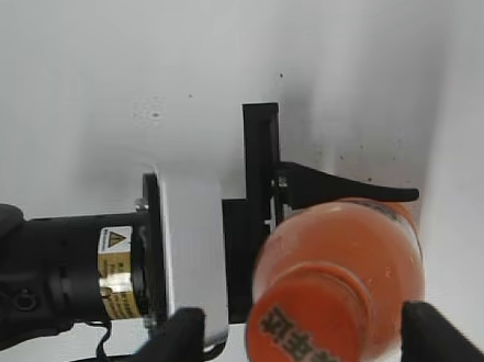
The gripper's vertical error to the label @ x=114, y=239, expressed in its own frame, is 3 cm down.
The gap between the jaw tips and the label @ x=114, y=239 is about 15 cm.
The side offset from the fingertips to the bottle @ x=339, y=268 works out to 1 cm to the right.
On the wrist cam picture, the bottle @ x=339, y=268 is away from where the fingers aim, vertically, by 1 cm up.
